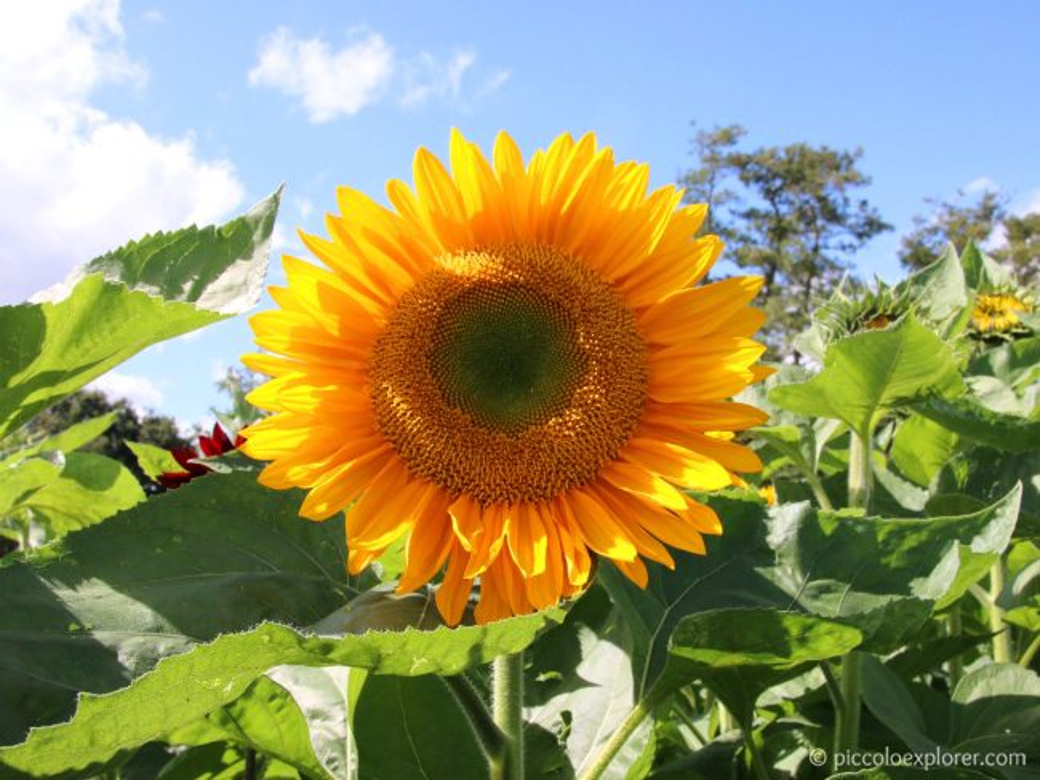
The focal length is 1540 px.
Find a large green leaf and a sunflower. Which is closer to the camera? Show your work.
Large green leaf: pixel (812, 573), depth ~ 49.4 cm
Sunflower: pixel (511, 376), depth ~ 55.4 cm
Depths: 49.4 < 55.4
Closer: large green leaf
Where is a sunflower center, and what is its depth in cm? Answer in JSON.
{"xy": [508, 373], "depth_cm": 55.4}
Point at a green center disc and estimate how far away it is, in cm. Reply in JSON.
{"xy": [506, 357], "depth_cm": 55.6}
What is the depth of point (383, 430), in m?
0.52
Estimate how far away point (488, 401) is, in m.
0.54
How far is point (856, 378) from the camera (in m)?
0.62
